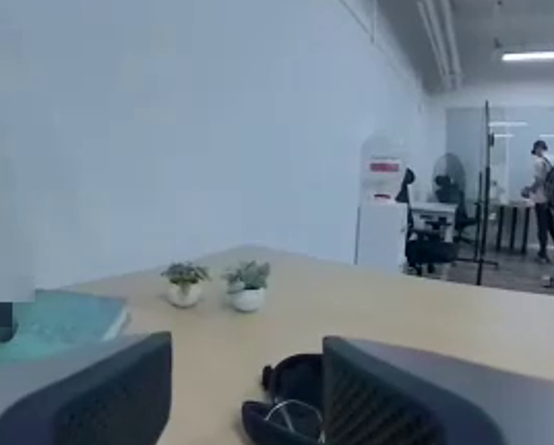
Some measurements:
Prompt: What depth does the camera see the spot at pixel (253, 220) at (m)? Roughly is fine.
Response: about 1.19 m

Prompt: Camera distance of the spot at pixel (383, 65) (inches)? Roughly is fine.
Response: about 99 in

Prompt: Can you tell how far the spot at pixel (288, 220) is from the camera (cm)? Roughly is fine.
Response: about 141 cm

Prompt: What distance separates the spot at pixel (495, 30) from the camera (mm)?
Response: about 3600 mm

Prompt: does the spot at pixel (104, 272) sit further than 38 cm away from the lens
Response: yes

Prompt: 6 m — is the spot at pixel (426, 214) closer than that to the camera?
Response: yes

